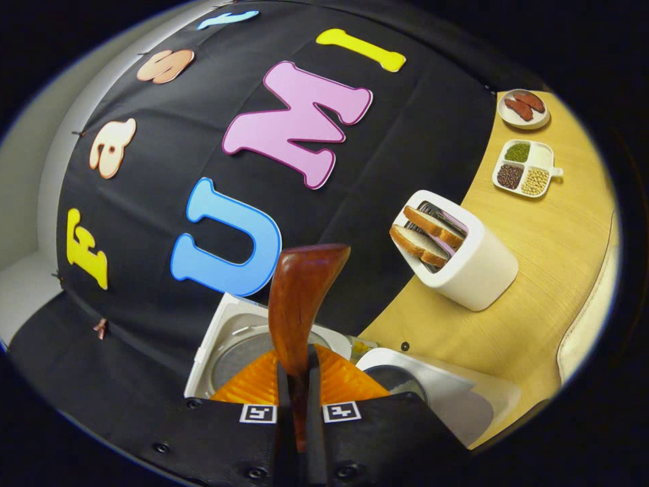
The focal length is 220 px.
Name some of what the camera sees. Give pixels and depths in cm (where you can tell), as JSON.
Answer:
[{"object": "cooker lid", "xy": [241, 348], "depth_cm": 22.9}, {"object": "white toaster", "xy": [464, 260], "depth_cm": 24.3}, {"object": "spoon", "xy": [301, 297], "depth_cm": 8.5}, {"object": "wooden table", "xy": [538, 270]}]

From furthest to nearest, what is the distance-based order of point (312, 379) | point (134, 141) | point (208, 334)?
point (134, 141) → point (208, 334) → point (312, 379)

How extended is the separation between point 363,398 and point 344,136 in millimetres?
563

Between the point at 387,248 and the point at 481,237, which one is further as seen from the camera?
the point at 387,248

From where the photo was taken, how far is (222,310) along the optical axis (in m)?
0.226

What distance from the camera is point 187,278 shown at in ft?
1.797

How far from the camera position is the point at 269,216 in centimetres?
53.7

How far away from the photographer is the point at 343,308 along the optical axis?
64.3cm

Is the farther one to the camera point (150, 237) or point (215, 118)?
point (150, 237)

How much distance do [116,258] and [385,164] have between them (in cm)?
89.9

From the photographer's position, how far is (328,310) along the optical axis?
25.31 inches

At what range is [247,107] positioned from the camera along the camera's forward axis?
1.419 ft

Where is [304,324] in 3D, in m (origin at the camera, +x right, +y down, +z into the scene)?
(-0.008, 0.041, 0.090)

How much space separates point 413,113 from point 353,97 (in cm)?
17.6

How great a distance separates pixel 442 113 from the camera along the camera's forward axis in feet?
1.545

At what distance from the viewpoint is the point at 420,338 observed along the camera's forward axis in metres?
0.410

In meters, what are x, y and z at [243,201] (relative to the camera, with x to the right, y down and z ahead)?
(-0.206, -0.123, 0.519)

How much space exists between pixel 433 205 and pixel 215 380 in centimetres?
46.3
